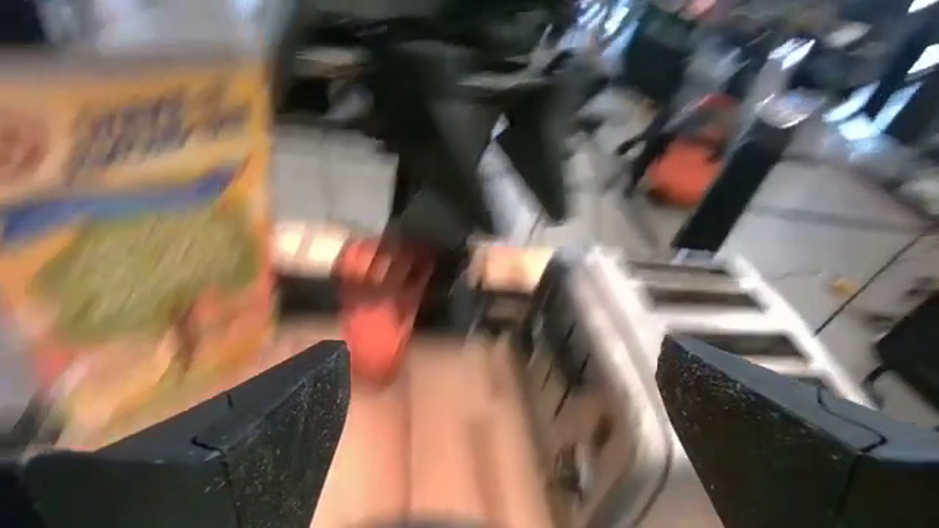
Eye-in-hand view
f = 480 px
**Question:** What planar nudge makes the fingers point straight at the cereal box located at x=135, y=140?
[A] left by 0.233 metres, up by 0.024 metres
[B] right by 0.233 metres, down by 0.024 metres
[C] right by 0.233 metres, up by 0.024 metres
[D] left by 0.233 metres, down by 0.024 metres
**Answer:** A

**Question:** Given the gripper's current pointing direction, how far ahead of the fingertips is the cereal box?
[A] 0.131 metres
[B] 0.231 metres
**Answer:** B

